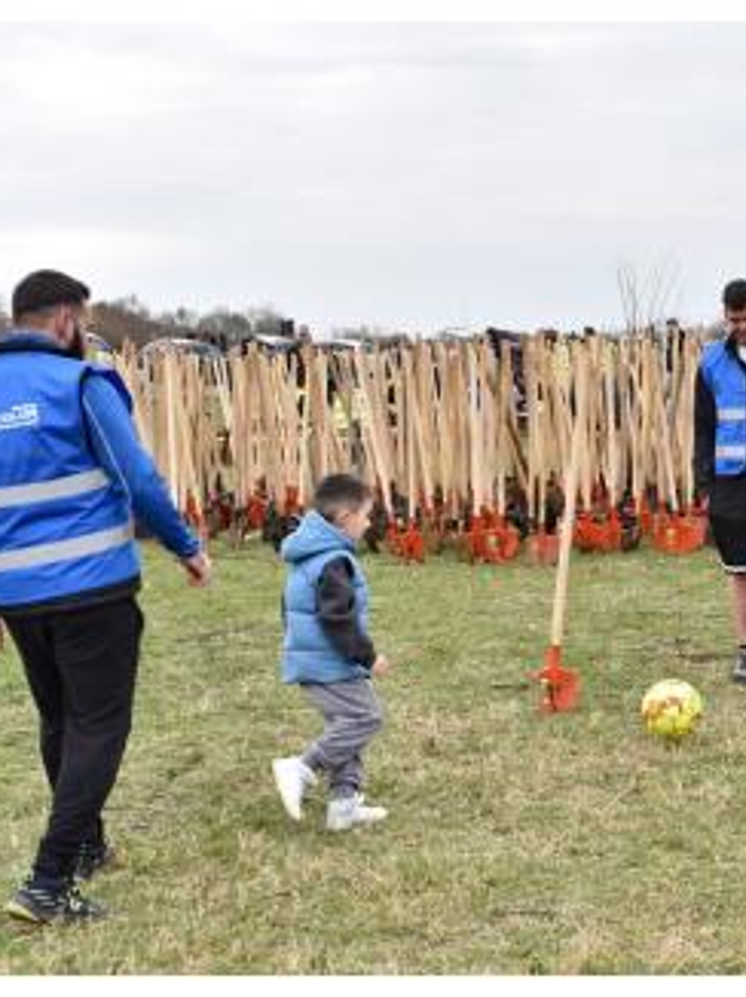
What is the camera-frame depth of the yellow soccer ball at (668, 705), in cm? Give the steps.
Edges: (639, 709), (703, 709)
Real size across the line of sight ≈ 26.4 cm
Size in pixels = 703 - 639 = 64 px
Focal length ≈ 1570 px
Distance from the camera = focal length · real size / size in pixels = 1570 · 26.4 / 64 = 647.6 cm
